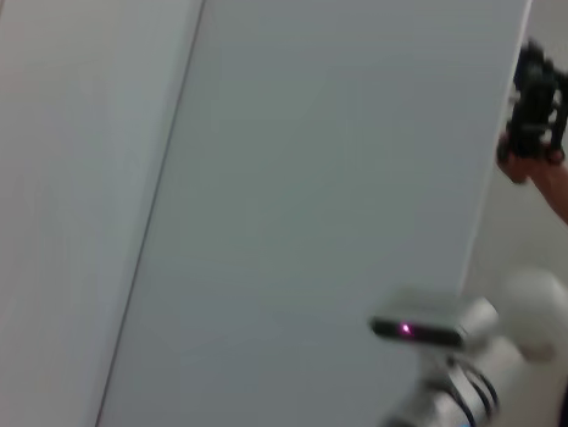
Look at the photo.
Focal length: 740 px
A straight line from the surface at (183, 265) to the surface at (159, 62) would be 24.6 centimetres long.
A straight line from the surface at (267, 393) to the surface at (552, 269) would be 118.3 centimetres long.
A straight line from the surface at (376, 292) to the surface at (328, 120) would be 21.4 centimetres long.
